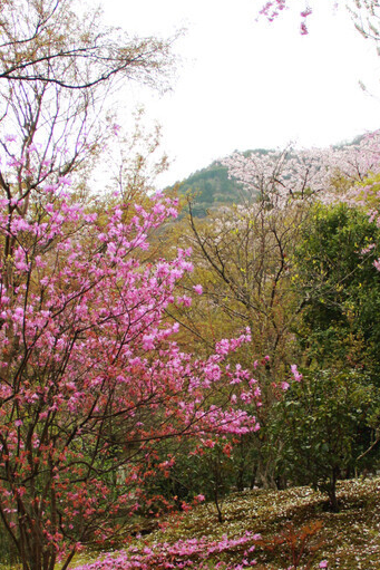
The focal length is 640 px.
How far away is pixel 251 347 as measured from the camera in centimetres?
1010

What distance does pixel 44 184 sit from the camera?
620 centimetres

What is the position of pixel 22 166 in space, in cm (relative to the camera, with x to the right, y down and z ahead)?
(-155, -110, 603)

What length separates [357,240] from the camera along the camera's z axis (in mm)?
12829

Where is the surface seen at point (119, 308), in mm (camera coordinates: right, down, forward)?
(-565, 189, 5228)

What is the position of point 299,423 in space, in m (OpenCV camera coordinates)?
(1.15, 1.44, 6.62)

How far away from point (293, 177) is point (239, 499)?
8565mm

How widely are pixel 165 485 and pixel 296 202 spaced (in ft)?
20.3

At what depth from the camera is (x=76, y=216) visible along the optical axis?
5478 mm

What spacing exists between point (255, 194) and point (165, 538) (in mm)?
8625

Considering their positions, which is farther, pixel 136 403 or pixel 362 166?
pixel 362 166

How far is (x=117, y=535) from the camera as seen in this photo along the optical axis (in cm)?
605

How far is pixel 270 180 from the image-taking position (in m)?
12.6

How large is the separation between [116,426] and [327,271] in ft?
27.7

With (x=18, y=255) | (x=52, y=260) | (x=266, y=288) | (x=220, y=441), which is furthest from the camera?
(x=266, y=288)

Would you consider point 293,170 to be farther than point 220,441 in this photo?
Yes

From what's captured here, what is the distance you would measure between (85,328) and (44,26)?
331cm

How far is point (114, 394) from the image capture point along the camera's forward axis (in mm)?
5628

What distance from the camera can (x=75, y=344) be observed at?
5.28 meters

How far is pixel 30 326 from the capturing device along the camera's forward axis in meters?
5.15

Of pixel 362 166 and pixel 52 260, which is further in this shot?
pixel 362 166

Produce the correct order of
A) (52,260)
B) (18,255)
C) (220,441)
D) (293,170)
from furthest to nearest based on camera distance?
(293,170), (220,441), (52,260), (18,255)

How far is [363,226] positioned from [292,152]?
11.7 feet
